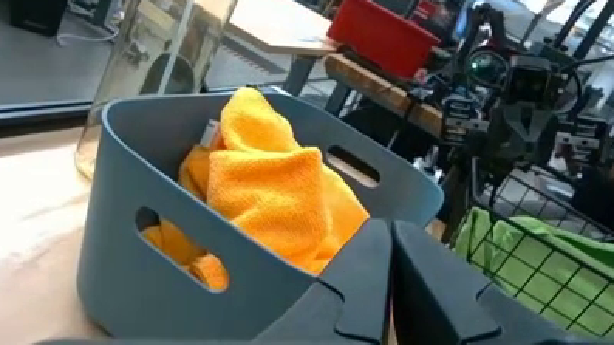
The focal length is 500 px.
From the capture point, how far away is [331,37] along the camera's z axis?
2169 mm

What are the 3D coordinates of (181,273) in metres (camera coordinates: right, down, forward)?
(-0.062, 0.050, 0.257)

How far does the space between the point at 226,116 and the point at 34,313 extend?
6.36 inches

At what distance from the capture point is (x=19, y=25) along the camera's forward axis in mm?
3292

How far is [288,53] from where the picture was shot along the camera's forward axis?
1.65 metres

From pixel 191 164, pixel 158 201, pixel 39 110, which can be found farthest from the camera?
pixel 39 110

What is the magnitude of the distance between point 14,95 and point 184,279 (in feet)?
8.55

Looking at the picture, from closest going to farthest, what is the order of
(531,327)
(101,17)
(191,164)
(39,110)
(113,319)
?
(531,327), (113,319), (191,164), (39,110), (101,17)

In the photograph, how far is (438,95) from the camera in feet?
6.60

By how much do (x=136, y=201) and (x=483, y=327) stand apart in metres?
0.23

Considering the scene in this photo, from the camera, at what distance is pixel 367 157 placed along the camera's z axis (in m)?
0.49

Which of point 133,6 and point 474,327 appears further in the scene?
point 133,6

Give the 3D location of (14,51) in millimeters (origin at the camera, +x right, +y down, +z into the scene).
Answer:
(-1630, -679, 2907)

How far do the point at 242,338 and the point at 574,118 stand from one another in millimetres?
477

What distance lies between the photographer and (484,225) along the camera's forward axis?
50.8 centimetres

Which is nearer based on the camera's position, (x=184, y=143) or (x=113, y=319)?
(x=113, y=319)

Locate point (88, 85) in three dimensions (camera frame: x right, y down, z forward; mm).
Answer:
(-1243, -500, 2958)

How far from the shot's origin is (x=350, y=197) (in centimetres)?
36.8

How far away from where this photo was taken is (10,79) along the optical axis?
2.58 metres

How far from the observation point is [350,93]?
2.16 metres

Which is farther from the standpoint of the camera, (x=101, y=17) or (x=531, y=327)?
(x=101, y=17)

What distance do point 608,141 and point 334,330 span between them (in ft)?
2.05

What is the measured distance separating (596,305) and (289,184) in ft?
1.14
